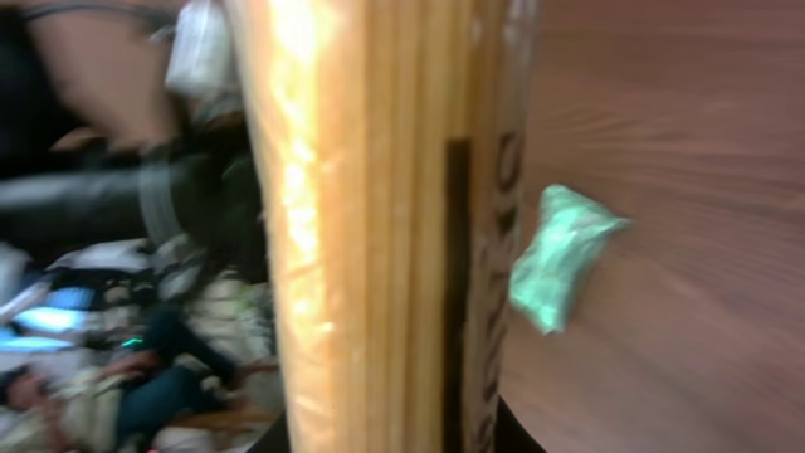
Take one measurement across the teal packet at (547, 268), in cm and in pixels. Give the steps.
Physical span ≈ 13.0 cm
Opposite edges: (522, 310), (590, 200)
Apparent span = √((590 − 522)² + (310 − 200)²) = 129 px
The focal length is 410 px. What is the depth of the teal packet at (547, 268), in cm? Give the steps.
Depth = focal length × physical span ÷ apparent span = 410 × 13.0 ÷ 129 = 41.3 cm
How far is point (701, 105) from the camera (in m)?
0.365
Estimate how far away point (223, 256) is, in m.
0.204
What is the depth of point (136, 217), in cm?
21.1
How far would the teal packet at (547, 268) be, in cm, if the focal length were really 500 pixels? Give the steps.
Depth = focal length × physical span ÷ apparent span = 500 × 13.0 ÷ 129 = 50.4 cm
